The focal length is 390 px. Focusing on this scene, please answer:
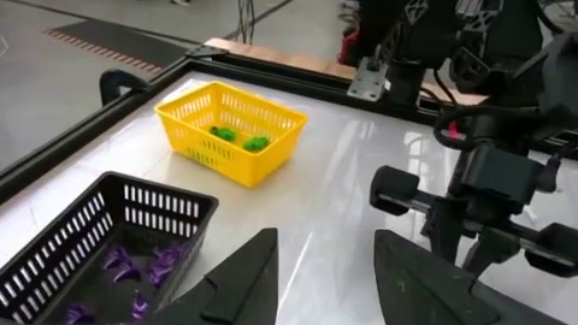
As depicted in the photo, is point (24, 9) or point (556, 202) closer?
point (556, 202)

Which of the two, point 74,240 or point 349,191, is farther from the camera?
point 349,191

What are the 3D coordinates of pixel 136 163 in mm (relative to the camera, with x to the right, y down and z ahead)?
(-180, 1, 462)

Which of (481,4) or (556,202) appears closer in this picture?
(481,4)

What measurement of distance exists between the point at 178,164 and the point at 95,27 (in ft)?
10.928

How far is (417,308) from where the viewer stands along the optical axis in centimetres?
7.7

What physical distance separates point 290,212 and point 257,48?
45.7cm

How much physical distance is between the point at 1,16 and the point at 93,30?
797mm

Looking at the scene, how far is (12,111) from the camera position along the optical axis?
6.938ft

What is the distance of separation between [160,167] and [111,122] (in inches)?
4.75

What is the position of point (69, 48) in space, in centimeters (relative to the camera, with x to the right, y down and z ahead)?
(-159.8, -82.5, 286.2)

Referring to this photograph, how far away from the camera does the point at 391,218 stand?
428 mm

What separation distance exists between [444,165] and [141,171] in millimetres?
390

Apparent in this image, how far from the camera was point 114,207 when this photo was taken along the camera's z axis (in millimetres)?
361

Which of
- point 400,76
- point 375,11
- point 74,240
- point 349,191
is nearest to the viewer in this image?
point 74,240

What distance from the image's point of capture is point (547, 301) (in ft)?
1.161

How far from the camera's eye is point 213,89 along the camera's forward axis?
20.76 inches

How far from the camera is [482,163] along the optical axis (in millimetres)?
285

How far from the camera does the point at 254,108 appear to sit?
512mm

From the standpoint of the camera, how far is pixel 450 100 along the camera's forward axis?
0.639 m

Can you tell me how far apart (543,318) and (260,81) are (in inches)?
24.96

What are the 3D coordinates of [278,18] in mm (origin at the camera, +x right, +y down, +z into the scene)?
(-97, -1352, 3727)

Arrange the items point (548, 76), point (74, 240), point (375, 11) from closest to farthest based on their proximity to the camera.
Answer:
point (548, 76), point (74, 240), point (375, 11)
